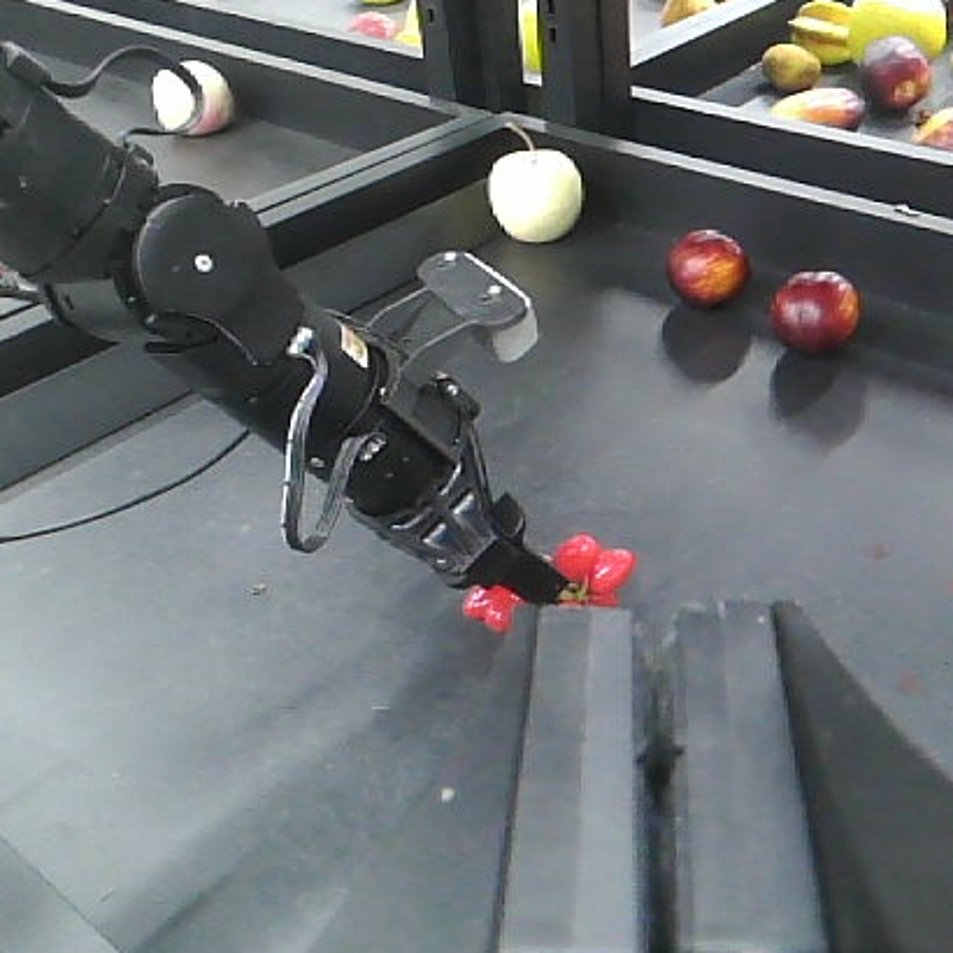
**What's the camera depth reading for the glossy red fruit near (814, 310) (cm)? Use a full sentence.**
The depth at the glossy red fruit near (814, 310) is 80.1 cm.

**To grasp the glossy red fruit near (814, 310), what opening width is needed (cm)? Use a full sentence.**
The span of the glossy red fruit near (814, 310) from edge to edge is 6.0 cm.

